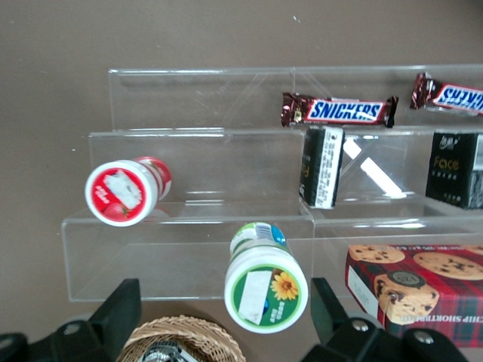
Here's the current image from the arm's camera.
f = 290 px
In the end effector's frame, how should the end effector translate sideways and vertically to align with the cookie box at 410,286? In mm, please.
123 mm right, 24 mm down

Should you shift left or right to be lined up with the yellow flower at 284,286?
Right

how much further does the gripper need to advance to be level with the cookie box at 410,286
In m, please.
About 0.041 m

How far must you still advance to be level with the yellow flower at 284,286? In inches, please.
About 1.1 in

